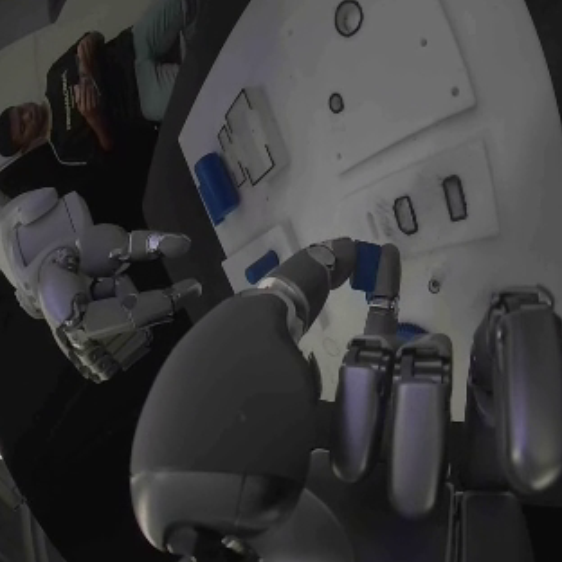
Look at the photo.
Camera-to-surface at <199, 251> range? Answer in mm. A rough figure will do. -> 444 millimeters
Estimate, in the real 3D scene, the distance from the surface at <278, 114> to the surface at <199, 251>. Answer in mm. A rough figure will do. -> 286 millimeters
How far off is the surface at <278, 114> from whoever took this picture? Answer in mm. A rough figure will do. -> 211 millimeters
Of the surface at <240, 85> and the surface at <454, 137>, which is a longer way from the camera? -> the surface at <240, 85>
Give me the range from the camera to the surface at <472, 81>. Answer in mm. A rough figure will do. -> 100 millimeters
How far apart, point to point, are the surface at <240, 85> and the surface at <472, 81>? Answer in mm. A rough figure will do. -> 211 millimeters
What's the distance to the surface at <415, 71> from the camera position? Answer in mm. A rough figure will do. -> 116 millimeters
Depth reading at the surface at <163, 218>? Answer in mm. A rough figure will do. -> 517 millimeters
